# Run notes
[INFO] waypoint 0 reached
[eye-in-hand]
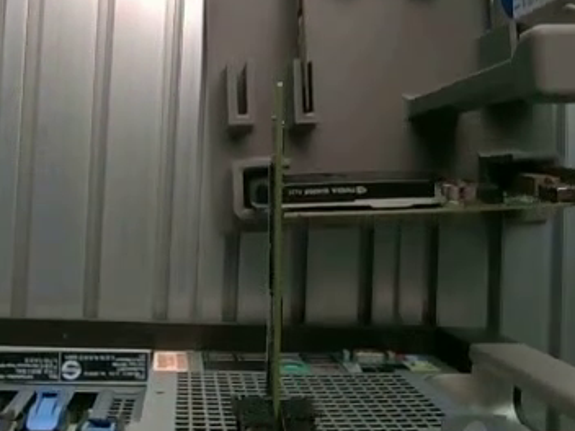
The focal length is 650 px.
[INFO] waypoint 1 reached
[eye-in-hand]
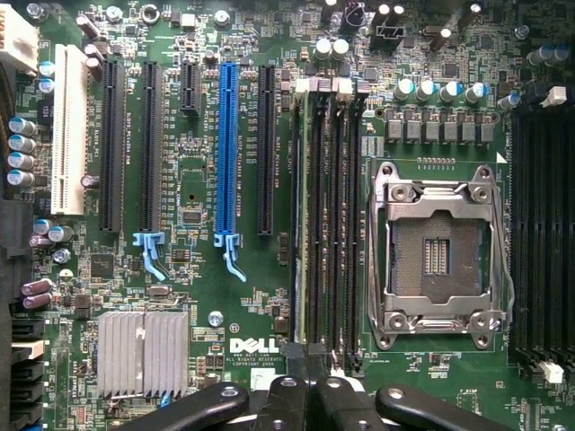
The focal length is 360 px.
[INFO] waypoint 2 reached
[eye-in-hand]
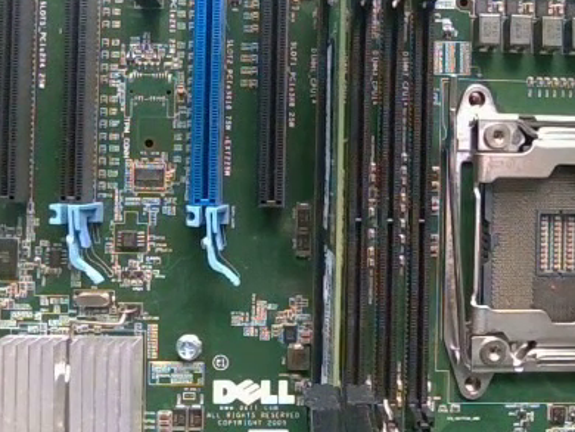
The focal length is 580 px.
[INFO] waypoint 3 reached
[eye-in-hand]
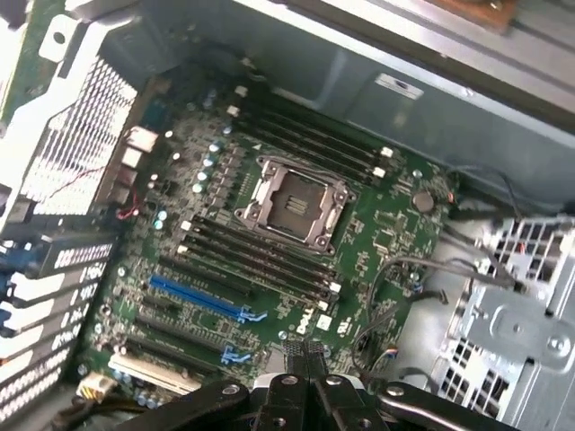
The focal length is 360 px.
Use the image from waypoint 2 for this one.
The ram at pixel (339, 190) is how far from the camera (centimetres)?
Approximately 18.6 cm
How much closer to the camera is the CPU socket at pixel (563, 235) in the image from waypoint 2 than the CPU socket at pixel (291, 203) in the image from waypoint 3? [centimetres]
15.3 cm
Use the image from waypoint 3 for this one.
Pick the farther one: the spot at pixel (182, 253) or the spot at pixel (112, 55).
The spot at pixel (182, 253)
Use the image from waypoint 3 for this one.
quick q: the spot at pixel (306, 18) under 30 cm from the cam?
Yes
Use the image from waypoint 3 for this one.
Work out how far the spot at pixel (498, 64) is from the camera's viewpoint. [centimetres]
Approximately 37.8 cm
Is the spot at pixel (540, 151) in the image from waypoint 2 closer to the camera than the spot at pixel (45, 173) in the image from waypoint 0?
Yes
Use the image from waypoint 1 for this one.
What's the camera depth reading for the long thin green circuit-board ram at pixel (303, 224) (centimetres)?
Approximately 19.2 cm
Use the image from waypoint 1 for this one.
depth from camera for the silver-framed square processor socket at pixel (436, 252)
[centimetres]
Approximately 19.7 cm
